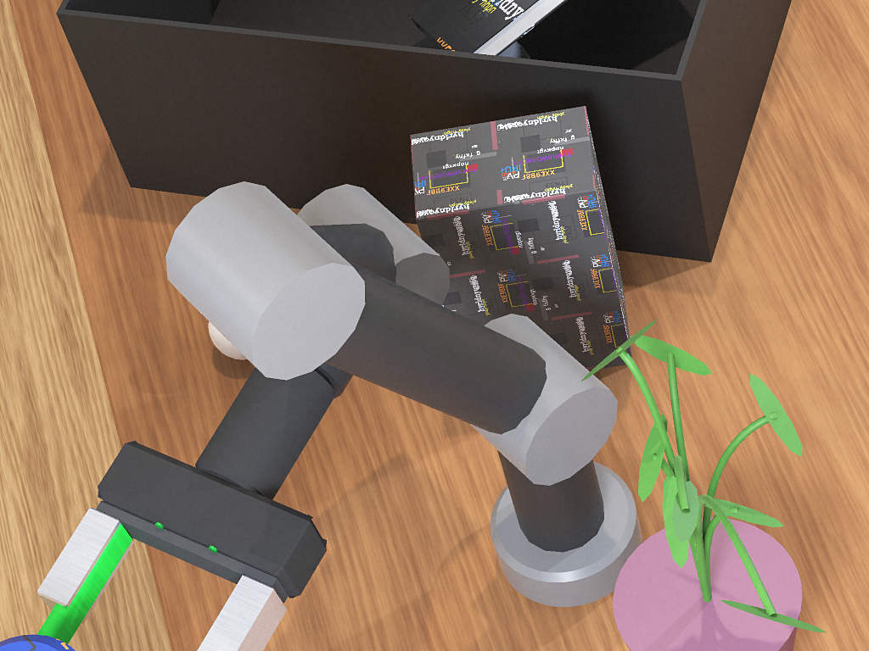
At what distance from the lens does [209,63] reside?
5.433ft

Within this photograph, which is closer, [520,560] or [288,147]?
[520,560]

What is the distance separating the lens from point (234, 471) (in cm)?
139.4

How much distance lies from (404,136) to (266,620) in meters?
0.40

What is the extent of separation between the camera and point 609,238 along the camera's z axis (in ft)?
5.19

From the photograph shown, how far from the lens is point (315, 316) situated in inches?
48.14

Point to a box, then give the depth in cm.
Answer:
(524, 227), 152.3 cm

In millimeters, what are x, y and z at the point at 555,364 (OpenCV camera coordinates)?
(64, 20, 1419)

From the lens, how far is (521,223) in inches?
59.82

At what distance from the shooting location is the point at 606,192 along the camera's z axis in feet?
5.38

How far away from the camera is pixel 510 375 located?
54.27 inches

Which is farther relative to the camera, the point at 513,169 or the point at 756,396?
the point at 513,169

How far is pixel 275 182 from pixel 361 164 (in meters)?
0.07

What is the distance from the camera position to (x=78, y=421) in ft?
9.40

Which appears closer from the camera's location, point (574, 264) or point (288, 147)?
point (574, 264)

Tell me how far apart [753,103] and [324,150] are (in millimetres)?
276

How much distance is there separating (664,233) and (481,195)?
0.610 feet

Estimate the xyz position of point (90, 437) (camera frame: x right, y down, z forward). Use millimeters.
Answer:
(-365, 119, 2849)
